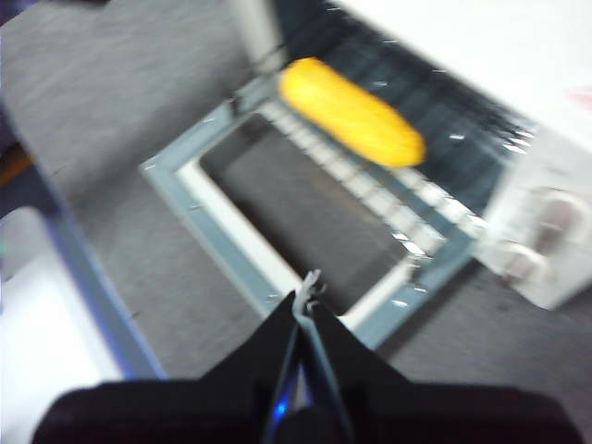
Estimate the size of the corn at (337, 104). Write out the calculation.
Real size ≈ 13.8 cm
Endpoints: (284, 69), (421, 161)
Apparent size = √((421 − 284)² + (161 − 69)²) = 165 px
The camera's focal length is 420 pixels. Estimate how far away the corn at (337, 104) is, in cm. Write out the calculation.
Distance = focal length × real size ÷ apparent size = 420 × 13.8 ÷ 165 = 35.1 cm
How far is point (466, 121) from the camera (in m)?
0.412
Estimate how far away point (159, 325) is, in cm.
40.3
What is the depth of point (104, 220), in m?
0.467
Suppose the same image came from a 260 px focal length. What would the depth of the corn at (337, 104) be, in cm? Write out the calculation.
Distance = focal length × real size ÷ apparent size = 260 × 13.8 ÷ 165 = 21.7 cm
